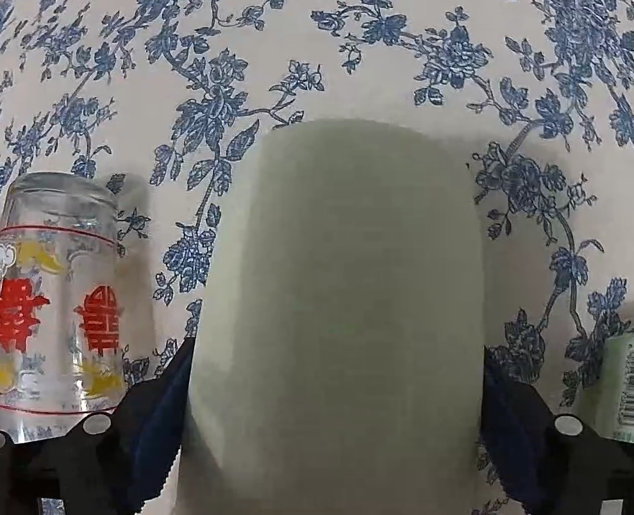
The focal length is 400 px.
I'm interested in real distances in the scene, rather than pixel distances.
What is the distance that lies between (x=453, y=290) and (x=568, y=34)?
15.5cm

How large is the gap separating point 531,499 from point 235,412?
0.067 m

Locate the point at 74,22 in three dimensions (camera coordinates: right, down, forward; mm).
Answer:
(-164, -154, 192)

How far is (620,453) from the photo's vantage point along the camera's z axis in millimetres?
60

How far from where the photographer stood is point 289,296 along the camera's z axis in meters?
0.085

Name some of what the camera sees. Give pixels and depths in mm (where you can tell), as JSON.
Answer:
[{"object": "printed glass", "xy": [53, 312]}, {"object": "cream cup", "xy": [342, 324], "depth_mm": 83}]

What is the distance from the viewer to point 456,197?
0.099 m

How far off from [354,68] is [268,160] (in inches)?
3.43

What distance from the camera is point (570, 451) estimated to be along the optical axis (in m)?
0.063

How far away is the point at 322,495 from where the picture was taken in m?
0.072

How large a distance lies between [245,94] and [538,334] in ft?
0.518

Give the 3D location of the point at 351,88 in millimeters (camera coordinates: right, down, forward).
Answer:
(14, -71, 155)

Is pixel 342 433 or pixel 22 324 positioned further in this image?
pixel 22 324

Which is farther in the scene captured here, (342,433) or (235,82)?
(235,82)

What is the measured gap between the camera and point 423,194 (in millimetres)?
94

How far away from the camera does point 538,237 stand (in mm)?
136

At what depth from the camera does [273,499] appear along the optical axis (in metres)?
0.073
